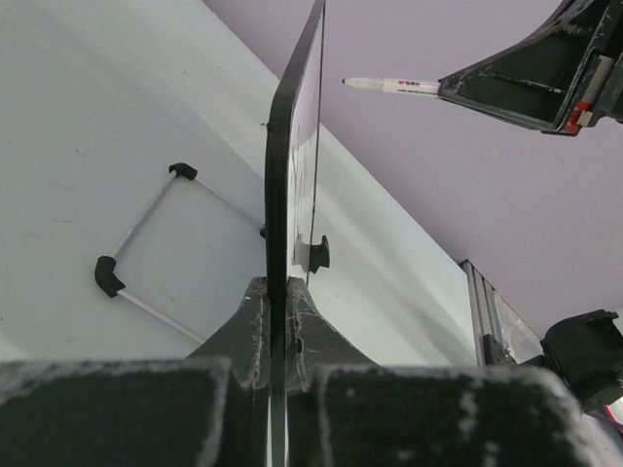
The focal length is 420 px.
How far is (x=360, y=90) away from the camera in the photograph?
2.375 ft

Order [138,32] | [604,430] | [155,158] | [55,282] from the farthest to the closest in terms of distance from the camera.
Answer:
[604,430]
[138,32]
[155,158]
[55,282]

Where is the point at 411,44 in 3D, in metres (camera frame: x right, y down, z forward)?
(0.158, -0.302, 0.676)

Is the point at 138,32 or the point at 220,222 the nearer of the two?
the point at 220,222

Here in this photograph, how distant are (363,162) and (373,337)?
0.42 meters

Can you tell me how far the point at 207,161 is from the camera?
0.41m

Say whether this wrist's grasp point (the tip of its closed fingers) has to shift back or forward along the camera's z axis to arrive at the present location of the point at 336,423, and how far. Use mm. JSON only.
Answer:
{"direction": "back", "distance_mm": 116}

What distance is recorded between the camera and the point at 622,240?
73.1 centimetres

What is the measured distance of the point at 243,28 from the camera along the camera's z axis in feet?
2.37

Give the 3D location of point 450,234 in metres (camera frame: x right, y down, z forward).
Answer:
(0.257, 0.003, 0.796)

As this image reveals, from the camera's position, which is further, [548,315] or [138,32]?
[548,315]

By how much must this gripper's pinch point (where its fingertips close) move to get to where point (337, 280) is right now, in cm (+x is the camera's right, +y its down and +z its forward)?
(3.7, 3.0, 29.3)

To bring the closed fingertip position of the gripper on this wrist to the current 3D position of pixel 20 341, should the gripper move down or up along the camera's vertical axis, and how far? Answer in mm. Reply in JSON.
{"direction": "down", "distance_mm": 34}

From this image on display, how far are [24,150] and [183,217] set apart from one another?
0.12 meters

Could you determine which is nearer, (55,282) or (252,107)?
(55,282)

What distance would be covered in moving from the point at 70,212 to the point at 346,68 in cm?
56.9

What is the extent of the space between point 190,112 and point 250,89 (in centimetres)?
17.9

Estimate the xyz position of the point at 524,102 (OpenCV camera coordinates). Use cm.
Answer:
(14.6, -9.0, 29.6)

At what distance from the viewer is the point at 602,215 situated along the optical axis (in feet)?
2.36

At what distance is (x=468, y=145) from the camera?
0.72 m

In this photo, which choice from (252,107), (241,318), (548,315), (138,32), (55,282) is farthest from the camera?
(548,315)

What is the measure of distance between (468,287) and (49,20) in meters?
0.70

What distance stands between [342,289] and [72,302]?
10.65 inches

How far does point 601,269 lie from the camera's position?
0.76 m

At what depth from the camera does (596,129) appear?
2.199 feet

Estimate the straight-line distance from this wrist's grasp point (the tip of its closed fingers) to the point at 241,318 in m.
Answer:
0.05

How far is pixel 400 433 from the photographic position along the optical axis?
0.03m
